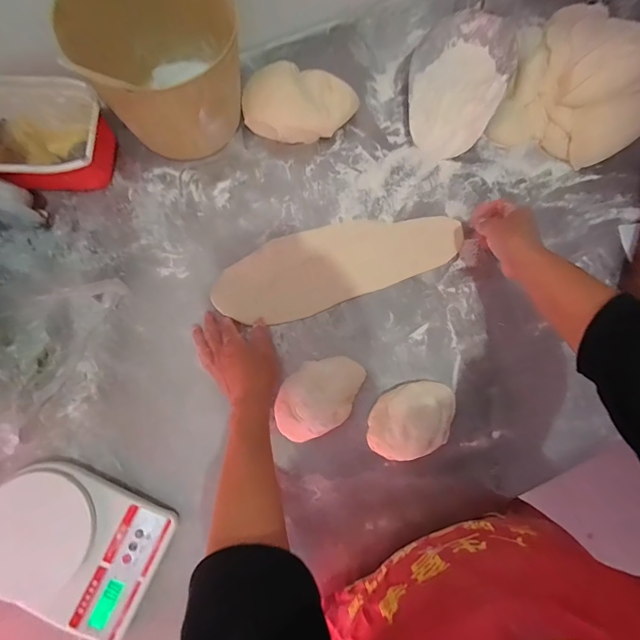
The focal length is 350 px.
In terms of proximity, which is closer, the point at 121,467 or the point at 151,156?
the point at 121,467

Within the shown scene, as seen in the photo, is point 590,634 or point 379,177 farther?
point 379,177

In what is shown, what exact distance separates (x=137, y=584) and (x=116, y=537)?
61mm

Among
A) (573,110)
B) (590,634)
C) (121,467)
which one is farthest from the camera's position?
(573,110)

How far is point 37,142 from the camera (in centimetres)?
53.0

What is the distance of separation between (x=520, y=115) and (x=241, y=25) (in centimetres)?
45.5

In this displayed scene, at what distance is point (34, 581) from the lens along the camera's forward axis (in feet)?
1.350

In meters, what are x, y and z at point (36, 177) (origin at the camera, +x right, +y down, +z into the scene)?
(-0.381, -0.191, 0.470)

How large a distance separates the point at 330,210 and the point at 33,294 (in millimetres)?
426

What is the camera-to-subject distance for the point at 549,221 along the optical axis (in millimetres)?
545

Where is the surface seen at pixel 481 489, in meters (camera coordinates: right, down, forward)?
(0.235, 0.247, 0.510)

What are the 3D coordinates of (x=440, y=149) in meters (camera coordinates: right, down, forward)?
(0.188, -0.266, 0.545)

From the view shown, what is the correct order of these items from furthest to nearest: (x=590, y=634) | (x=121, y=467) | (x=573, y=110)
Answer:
1. (x=573, y=110)
2. (x=121, y=467)
3. (x=590, y=634)

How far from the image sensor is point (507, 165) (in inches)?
21.84

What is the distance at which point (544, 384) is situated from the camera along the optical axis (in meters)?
0.501

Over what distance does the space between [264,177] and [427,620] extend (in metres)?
0.556

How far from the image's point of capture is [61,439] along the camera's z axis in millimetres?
467

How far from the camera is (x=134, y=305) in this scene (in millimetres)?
502

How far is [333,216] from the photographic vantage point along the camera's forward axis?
52.9cm

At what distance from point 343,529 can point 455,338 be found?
300 millimetres

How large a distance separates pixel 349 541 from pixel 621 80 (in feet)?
2.371

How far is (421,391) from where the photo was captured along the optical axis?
46.8 cm

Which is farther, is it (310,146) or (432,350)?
(310,146)
